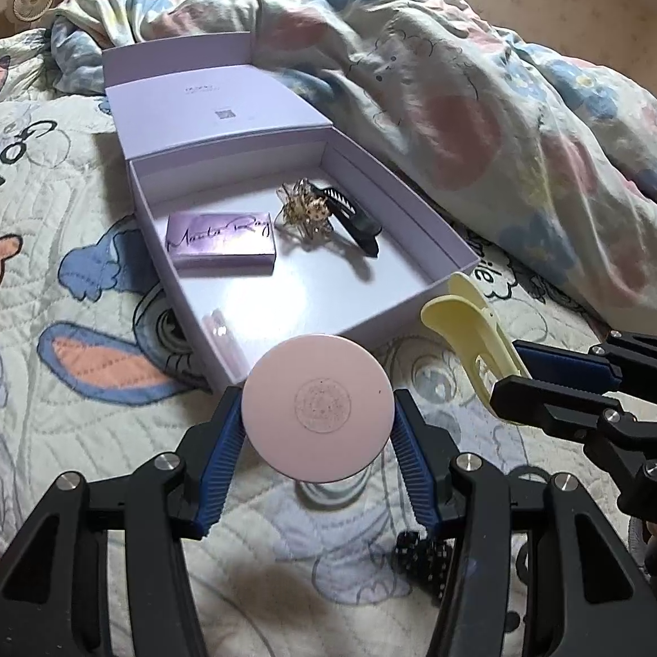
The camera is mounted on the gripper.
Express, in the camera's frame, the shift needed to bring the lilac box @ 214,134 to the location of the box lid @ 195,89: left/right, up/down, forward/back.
5 cm left; 10 cm up; 6 cm forward
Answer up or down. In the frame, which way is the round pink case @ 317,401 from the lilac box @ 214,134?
down
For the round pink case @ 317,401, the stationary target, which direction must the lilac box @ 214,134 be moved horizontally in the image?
right
